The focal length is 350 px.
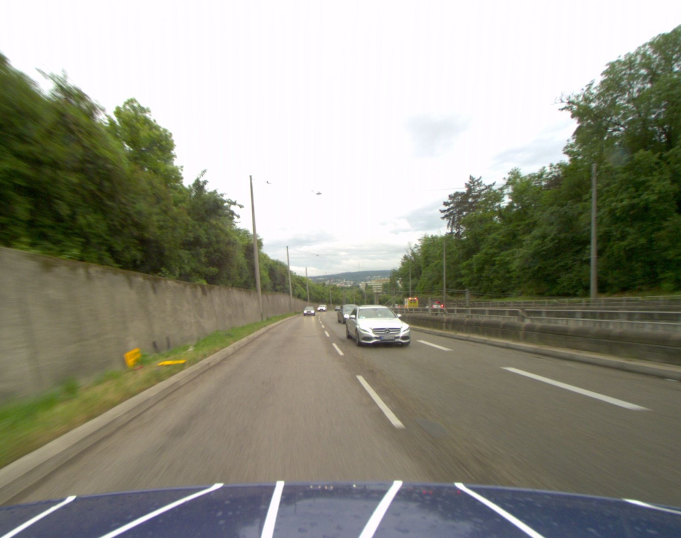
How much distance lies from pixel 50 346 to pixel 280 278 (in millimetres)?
51690

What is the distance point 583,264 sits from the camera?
133ft

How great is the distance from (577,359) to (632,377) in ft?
5.35

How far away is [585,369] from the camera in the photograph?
9023 mm

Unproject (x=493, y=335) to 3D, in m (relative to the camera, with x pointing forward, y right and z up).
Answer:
(13.43, 5.25, -2.46)

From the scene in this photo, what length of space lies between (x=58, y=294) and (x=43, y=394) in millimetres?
1680

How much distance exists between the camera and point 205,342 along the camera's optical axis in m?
11.7

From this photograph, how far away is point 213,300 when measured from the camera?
14.4m

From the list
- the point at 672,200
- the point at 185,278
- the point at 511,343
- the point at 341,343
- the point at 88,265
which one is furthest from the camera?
the point at 672,200

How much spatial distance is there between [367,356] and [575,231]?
36.8m

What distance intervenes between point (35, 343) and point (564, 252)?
149 feet

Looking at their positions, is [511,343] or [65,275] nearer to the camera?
[65,275]

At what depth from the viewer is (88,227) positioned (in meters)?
8.47

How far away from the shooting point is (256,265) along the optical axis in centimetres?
2817

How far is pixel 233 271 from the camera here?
79.6 feet

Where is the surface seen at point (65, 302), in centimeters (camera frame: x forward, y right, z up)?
(524, -476, -55)

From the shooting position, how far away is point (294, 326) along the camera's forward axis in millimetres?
24894

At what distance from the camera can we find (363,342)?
13069 mm

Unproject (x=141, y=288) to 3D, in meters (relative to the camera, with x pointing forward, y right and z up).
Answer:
(8.10, -5.09, -0.46)

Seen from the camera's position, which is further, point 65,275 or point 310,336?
point 310,336

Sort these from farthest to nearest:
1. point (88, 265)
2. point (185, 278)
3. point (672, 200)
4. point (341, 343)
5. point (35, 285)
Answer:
point (672, 200) → point (185, 278) → point (341, 343) → point (88, 265) → point (35, 285)

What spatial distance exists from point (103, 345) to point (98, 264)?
4.28m

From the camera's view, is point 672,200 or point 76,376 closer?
point 76,376
